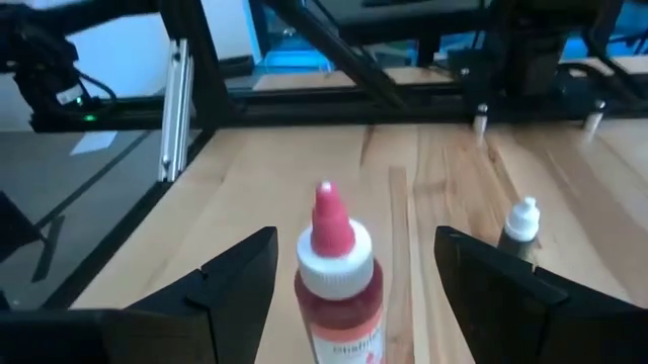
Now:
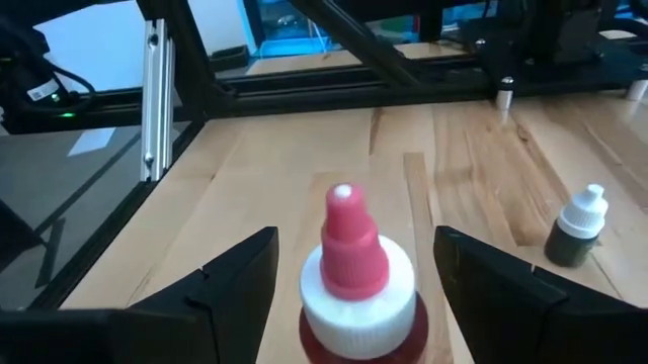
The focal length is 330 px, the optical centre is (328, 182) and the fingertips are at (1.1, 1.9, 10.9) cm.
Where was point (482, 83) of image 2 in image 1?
[461, 109]
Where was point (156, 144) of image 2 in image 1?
[173, 148]
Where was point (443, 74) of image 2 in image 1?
[428, 99]
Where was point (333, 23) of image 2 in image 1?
[331, 48]
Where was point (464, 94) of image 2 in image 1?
[446, 117]
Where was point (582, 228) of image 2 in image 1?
[521, 232]
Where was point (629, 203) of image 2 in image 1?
[569, 216]
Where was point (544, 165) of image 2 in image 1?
[506, 181]
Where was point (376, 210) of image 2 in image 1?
[360, 213]
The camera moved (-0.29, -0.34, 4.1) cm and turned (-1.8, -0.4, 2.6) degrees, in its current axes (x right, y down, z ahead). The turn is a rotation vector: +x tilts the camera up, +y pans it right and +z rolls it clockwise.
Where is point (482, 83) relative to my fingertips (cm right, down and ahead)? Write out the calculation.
Match in image 1: (461, 109)
Lens distortion: small
Without the rotation = (461, 109) rotated by (1.8, 0.4, -2.6) degrees = (461, 92)
Shift in x = 461 - 482 = -21 px
Pixels from centre = 461 - 328 = 133 px
Depth = (focal length × move right - pixels from centre × move ahead) / shift = (330 × (-0.29) - 133 × 4.1) / (-21) = (-95.7 - 545.3) / (-21) = -641 / (-21) = 30.5 cm
Right of the camera ≈ 14.4 cm
Down from the camera ≈ -9.3 cm
Offset = (right, down, depth) - fingertips = (14.4, -9.3, 30.5) - (1.1, 1.9, 10.9) = (13.3, -11.2, 19.6) cm
Is that point where the fingertips would close? no
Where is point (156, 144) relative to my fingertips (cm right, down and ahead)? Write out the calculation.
Match in image 1: (173, 148)
Lens distortion: small
Without the rotation = (173, 148) rotated by (1.8, 0.4, -2.6) degrees = (174, 145)
Shift in x = 174 - 156 = 18 px
Pixels from centre = 174 - 328 = -154 px
Depth = (focal length × move right - pixels from centre × move ahead) / shift = (330 × (-0.29) - (-154) × 4.1) / 18 = (-95.7 - (-631.4)) / 18 = 535.7 / 18 = 29.8 cm
Right of the camera = (x - centre x) × depth / focal length = (156 - 328) × 29.8 / 330 = -15.5 cm
Down from the camera = (y - centre y) × depth / focal length = (144 - 182) × 29.8 / 330 = -3.4 cm
Offset = (right, down, depth) - fingertips = (-15.5, -3.4, 29.8) - (1.1, 1.9, 10.9) = (-16.6, -5.3, 18.9) cm
Is that point where the fingertips would close? no
